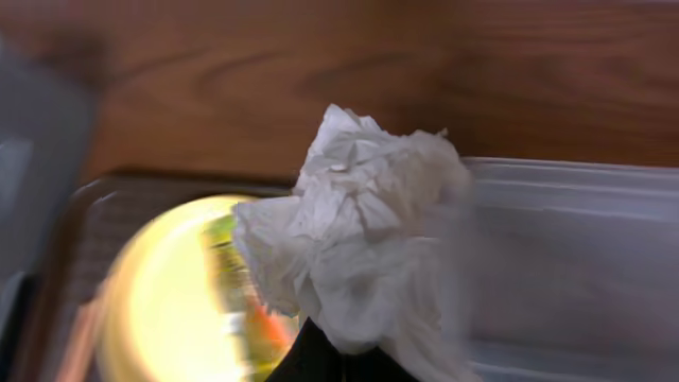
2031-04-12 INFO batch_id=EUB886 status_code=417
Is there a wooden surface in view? Yes, a brown wooden one.
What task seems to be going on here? The gripper seems to be clearing up by moving a used tissue.
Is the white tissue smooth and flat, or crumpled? The white tissue is crumpled up.
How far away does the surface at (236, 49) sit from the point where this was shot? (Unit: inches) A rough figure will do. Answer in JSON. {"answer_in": 14}
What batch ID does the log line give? The batch ID in the log line is EUB886.
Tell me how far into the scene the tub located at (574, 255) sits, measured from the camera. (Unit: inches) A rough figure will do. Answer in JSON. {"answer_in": 11}
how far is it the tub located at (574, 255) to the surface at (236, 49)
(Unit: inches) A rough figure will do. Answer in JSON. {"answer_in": 14}
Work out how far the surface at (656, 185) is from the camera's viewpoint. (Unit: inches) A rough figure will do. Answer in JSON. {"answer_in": 12}
